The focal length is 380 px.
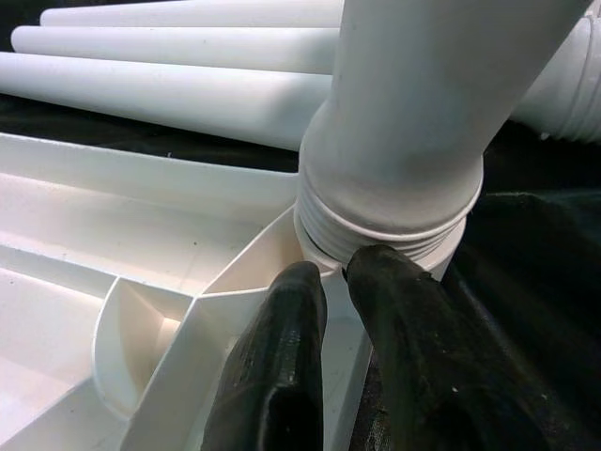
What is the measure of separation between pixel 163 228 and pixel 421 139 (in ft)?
0.532

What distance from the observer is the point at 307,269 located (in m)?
0.085

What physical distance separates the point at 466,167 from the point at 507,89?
19 mm

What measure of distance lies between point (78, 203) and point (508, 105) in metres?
0.228

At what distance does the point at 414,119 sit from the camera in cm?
6.8

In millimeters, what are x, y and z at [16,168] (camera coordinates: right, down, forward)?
(-185, -35, 241)

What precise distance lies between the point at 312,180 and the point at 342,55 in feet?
0.098

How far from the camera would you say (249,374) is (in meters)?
0.060

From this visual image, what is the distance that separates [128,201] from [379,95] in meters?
0.186

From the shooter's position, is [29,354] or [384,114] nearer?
[384,114]

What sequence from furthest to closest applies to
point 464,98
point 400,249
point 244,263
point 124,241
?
point 124,241
point 244,263
point 400,249
point 464,98

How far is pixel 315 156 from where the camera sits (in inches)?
3.46

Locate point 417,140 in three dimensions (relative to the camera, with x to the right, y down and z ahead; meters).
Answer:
(0.020, -0.015, 0.071)

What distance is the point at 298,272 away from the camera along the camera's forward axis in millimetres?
83

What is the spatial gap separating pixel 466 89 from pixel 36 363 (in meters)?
0.188

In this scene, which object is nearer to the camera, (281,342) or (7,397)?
(281,342)

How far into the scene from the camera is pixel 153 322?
0.486 feet

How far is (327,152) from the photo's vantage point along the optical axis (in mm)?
84

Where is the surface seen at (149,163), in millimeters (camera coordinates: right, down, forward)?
(-83, -32, 200)

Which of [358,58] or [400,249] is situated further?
[400,249]

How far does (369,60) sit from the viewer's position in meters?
0.065

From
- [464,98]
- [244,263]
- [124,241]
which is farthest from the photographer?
[124,241]

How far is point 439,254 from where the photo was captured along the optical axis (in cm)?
10.3
